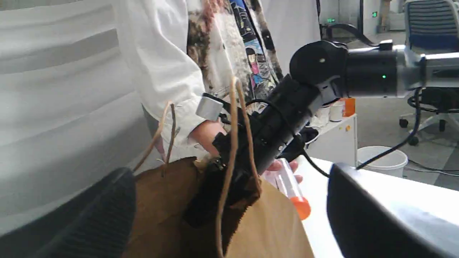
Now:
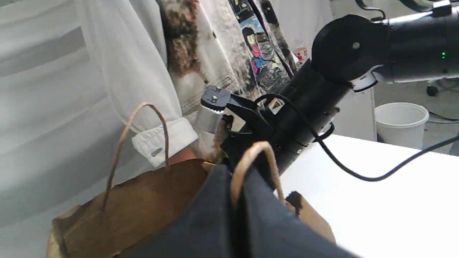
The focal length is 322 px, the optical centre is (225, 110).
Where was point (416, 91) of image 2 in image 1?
[398, 138]
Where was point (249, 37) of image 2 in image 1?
[250, 56]
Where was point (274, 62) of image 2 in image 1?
[269, 81]
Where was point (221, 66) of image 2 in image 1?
[225, 75]
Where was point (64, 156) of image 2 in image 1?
[58, 156]
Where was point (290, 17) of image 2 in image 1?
[284, 56]
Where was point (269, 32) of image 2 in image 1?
[267, 57]
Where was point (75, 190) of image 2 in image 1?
[64, 191]
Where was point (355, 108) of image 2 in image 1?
[339, 144]
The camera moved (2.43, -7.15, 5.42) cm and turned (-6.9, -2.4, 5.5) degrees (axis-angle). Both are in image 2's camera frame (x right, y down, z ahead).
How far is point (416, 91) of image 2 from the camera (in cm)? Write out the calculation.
Same point in image 1: (398, 138)
Lens distortion: small
Without the rotation = (398, 138) rotated by (6.9, 2.4, -5.5) degrees = (416, 82)
Disparity in y = 82 - 91 = -9 px, too small to triangulate
Estimated depth ≈ 268.1 cm
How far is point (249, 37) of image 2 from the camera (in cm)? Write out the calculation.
Same point in image 1: (250, 56)
Lens distortion: small
Without the rotation = (250, 56) rotated by (6.9, 2.4, -5.5) degrees = (257, 12)
Disparity in y = 12 - 37 = -25 px
Pixels from centre = 12 - 110 = -98 px
Depth = (focal length * move down - pixels from centre * move ahead) / disparity = (322 * (-7.15) - (-98) * 5.42) / (-25) = (-2302.3 - (-531.16)) / (-25) = -1771.14 / (-25) = 70.8 cm
